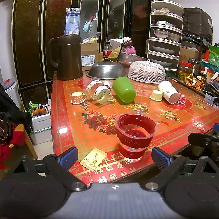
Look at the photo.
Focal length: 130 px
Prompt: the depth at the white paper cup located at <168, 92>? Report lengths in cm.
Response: 43.4 cm.

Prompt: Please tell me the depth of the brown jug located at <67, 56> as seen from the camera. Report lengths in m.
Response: 0.621 m.

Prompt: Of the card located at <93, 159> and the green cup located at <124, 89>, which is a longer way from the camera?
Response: The green cup.

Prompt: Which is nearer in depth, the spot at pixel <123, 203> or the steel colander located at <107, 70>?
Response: The spot at pixel <123, 203>.

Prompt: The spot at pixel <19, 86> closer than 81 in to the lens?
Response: Yep.

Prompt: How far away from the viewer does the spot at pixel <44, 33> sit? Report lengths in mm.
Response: 939 mm.

